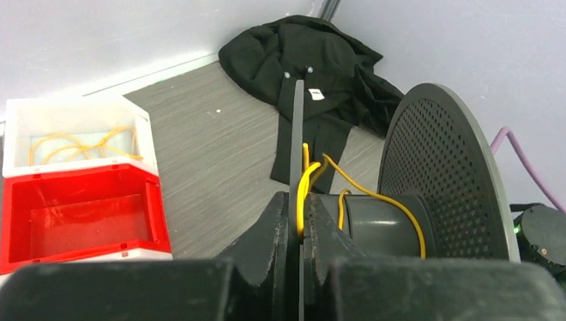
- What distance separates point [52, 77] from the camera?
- 59.2 centimeters
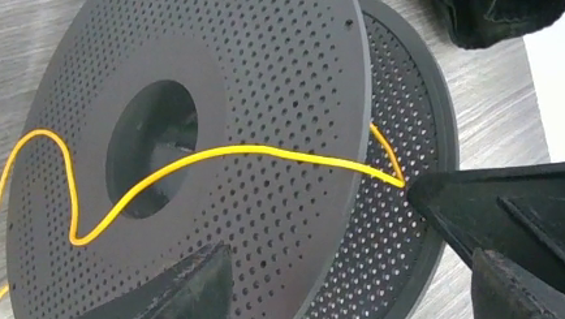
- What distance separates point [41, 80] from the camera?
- 28.5 centimeters
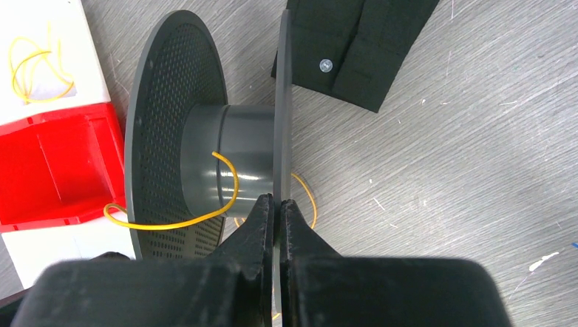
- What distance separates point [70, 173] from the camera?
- 43.2 centimeters
